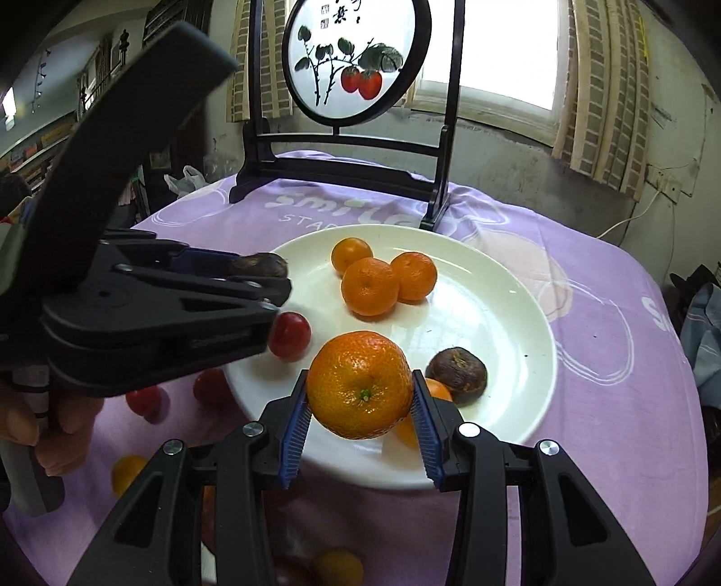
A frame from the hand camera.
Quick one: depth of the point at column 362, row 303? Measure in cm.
Maybe 20.9 cm.
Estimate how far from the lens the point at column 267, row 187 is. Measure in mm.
Roughly 474 mm.
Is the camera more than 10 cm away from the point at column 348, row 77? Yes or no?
yes
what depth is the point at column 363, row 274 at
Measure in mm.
The camera is 210 mm from the point at column 363, row 274.
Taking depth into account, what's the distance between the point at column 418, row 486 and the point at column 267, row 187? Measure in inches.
Roughly 20.6 in.
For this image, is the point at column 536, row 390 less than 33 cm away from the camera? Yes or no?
yes
